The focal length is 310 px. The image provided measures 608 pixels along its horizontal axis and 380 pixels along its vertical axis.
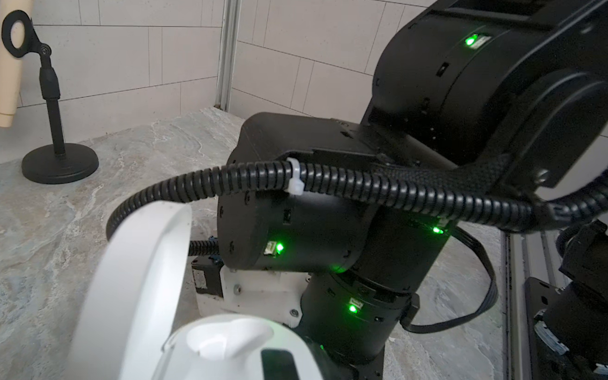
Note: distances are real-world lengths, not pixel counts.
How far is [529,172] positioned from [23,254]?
0.451 metres

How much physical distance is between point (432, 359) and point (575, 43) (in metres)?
0.318

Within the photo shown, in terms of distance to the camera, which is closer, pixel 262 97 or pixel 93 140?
pixel 93 140

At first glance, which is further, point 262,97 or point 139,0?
point 262,97

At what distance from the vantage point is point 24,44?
344mm

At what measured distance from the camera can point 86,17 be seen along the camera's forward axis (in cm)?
48.9

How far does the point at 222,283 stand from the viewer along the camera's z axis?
23.4cm

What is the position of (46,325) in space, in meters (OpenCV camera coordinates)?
(-0.246, 0.122, 0.255)

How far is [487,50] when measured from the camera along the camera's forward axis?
0.138 meters

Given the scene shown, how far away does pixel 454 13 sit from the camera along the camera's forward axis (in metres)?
0.159

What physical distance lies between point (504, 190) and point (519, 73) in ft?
0.134

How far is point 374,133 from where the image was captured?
17.6 cm

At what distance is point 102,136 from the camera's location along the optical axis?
1.861 feet

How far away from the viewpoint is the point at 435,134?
154mm

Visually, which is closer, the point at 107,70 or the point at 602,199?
the point at 602,199

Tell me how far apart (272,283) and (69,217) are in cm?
33.0

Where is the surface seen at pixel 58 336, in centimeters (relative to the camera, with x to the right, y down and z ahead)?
(-23.0, 13.0, 25.2)
